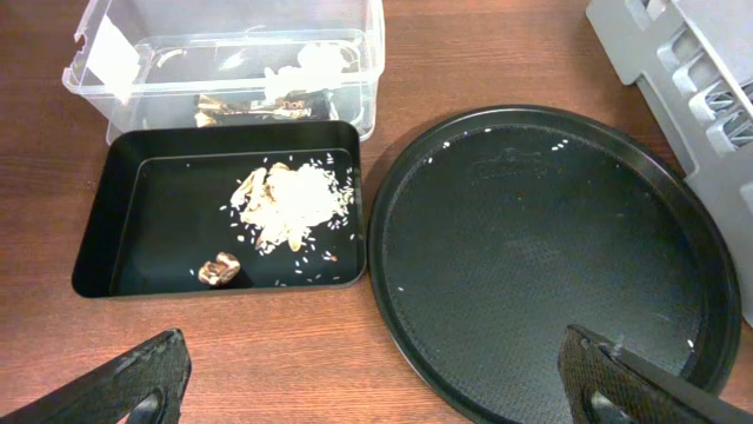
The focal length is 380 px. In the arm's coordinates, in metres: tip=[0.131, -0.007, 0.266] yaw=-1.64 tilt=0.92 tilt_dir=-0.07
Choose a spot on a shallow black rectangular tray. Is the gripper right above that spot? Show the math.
Shallow black rectangular tray: at (160, 230)
Spot straight below the gripper: (371, 388)
Gap right in the image ≈ -0.227 m
Gap up in the image ≈ 0.150 m
Image right, in the arm's axes = (cos(yaw), sin(yaw)) = (cos(-1.64), sin(-1.64)) = (-0.069, -0.998)
Image up, in the arm's axes = (-sin(yaw), cos(yaw)) = (0.998, -0.069)
Move = gap right × image right + gap up × image up = -0.227 × (-0.069, -0.998) + 0.150 × (0.998, -0.069) = (0.165, 0.216) m
Target = tip + move = (0.131, -0.007) + (0.165, 0.216) = (0.296, 0.209) m
Distance to move = √(0.165² + 0.216²) = 0.272 m
Lined up (within 0.02 m)? 0.272 ≥ 0.02, so no
